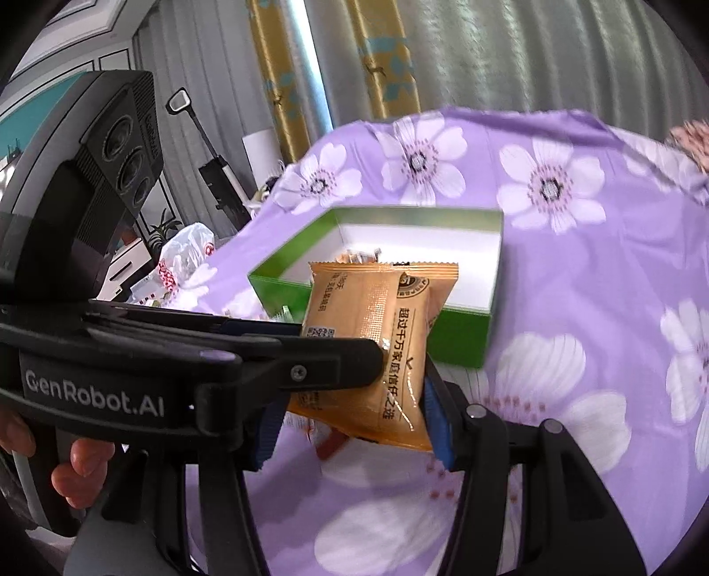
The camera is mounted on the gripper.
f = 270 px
Question: From the camera's point of view, is the point at (547, 244) more than 26 inches away?
Answer: no

Question: Is it the case that the point at (421, 499) lies farther from the camera than the point at (550, 233)?
Answer: no

Question: distance camera the point at (511, 325)
Tell me briefly.
Answer: Around 9.6 inches.

Question: Is the point at (400, 380) more remote from the camera than the point at (168, 105)?
Answer: no

Question: What's the range from the camera to the point at (239, 507)? Tell me briefly.
Answer: 1.6 inches.

